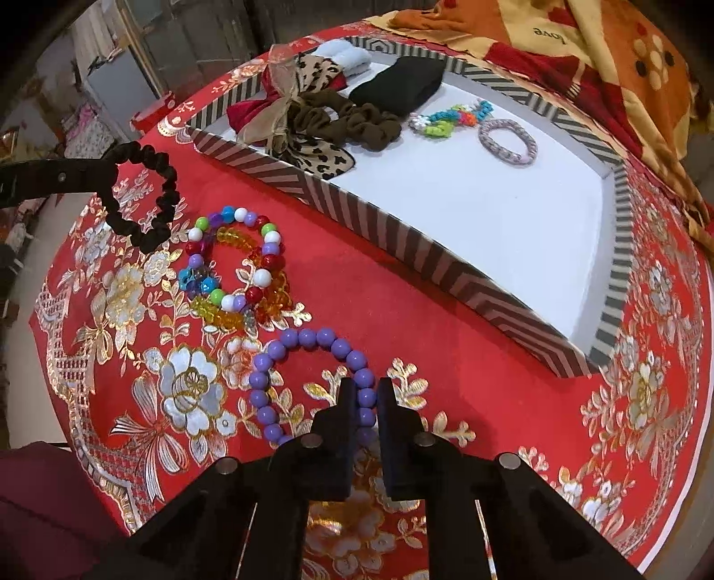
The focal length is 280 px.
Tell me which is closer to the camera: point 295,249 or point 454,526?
point 454,526

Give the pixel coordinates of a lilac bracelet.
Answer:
(509, 142)

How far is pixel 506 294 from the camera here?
0.329 ft

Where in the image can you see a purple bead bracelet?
(308,379)

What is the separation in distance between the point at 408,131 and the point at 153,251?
215mm

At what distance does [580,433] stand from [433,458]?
12.4 cm

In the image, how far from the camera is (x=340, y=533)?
0.11 meters

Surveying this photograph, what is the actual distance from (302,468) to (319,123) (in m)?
0.18

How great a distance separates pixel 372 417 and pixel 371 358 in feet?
0.09

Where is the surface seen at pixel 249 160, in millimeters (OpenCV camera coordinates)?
(-70, -99, 144)

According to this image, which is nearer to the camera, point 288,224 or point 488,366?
point 488,366

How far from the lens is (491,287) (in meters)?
0.10

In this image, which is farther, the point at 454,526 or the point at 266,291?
the point at 266,291

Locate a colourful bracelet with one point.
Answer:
(451, 118)

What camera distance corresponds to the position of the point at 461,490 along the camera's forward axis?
0.06 m

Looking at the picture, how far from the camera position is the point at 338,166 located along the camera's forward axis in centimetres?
16.1

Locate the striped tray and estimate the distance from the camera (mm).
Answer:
(400, 226), 113 mm

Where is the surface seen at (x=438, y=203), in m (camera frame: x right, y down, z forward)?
(0.049, -0.070, 0.156)

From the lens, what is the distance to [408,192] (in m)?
0.16

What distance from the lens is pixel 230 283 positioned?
14.8 centimetres

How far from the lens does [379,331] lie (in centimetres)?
13.7
